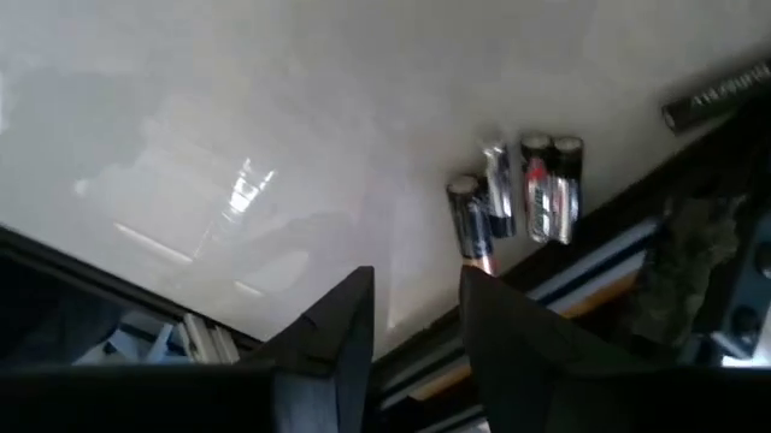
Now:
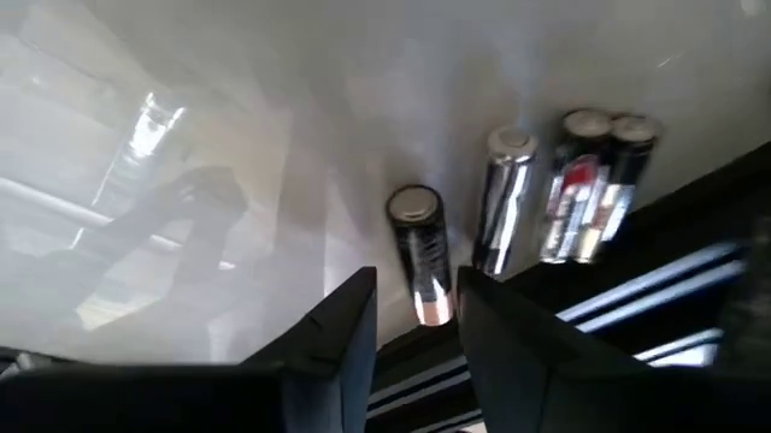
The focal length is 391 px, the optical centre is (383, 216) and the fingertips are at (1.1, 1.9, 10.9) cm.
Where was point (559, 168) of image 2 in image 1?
[525, 169]
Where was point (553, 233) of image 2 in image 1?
[533, 215]
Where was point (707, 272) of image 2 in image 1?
[649, 244]
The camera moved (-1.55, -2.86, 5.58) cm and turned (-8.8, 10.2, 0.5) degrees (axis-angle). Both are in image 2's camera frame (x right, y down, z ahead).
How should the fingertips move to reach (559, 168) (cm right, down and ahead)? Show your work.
Match in image 1: (525, 169)
Lens distortion: small
Corrected for the turn = (525, 169) rotated by (8.8, -10.2, -0.5) degrees = (453, 109)
Parallax in x = 453 − 559 = -106 px
Pixels from centre = 453 − 383 = 70 px
Depth = (focal length × move right − pixels from centre × move ahead) / parallax = (391 × (-1.55) − 70 × 5.58) / (-106) = (-606.05 − 390.6) / (-106) = -996.65 / (-106) = 9.4 cm
Right of the camera = (x − centre x) × depth / focal length = (559 − 383) × 9.4 / 391 = 4.2 cm
Down from the camera = (y − centre y) × depth / focal length = (168 − 216) × 9.4 / 391 = -1.2 cm
Offset = (right, down, depth) − fingertips = (4.2, -1.2, 9.4) − (1.1, 1.9, 10.9) = (3.1, -3.1, -1.5) cm
Between the fingers? no
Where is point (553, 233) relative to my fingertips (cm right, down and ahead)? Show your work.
Match in image 1: (533, 215)
Lens distortion: small
Corrected for the turn = (533, 215) rotated by (8.8, -10.2, -0.5) degrees = (458, 155)
Parallax in x = 458 − 553 = -95 px
Pixels from centre = 458 − 383 = 75 px
Depth = (focal length × move right − pixels from centre × move ahead) / parallax = (391 × (-1.55) − 75 × 5.58) / (-95) = (-606.05 − 418.5) / (-95) = -1024.55 / (-95) = 10.8 cm
Right of the camera = (x − centre x) × depth / focal length = (553 − 383) × 10.8 / 391 = 4.7 cm
Down from the camera = (y − centre y) × depth / focal length = (233 − 216) × 10.8 / 391 = 0.5 cm
Offset = (right, down, depth) − fingertips = (4.7, 0.5, 10.8) − (1.1, 1.9, 10.9) = (3.6, -1.4, -0.1) cm
Between the fingers? maybe
